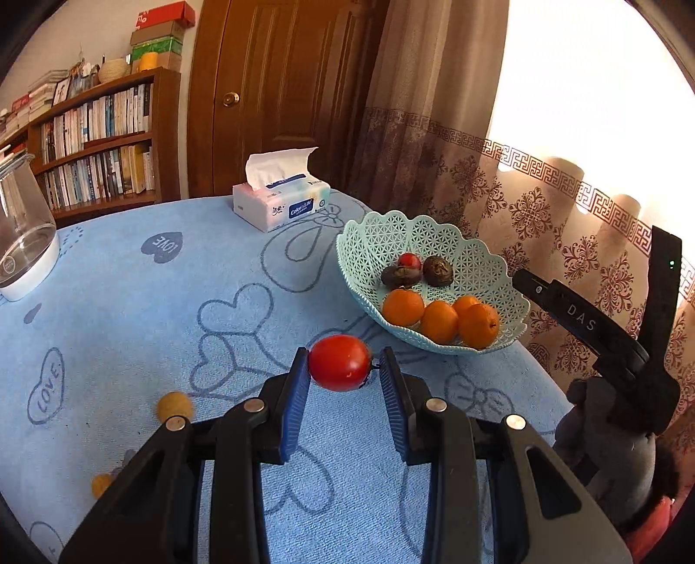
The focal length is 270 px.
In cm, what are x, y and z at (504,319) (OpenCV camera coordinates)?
(16.9, 3.5, 24.6)

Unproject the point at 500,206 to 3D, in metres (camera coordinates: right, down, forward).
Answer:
(0.375, -0.192, 0.549)

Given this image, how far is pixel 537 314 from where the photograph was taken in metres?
0.463

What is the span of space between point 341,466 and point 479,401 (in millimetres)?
133

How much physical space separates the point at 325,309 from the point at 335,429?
11.8 centimetres

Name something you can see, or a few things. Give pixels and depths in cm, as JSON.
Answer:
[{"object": "desk", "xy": [130, 303], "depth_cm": 20.5}, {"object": "red tomato", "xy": [339, 362], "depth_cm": 10.8}]

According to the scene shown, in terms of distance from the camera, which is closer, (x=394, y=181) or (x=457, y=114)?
(x=457, y=114)

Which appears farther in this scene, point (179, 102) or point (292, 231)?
point (179, 102)

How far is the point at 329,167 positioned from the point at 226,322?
113.5cm

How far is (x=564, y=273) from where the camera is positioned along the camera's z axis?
1.297 ft

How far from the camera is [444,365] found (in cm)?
22.5

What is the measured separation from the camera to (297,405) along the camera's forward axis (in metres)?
0.087

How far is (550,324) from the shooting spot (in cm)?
49.9

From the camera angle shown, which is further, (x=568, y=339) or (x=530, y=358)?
(x=568, y=339)

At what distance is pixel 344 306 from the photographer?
262 mm

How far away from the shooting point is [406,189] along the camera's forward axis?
33.72 inches

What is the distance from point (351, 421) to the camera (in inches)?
6.82

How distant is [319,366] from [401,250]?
252 millimetres
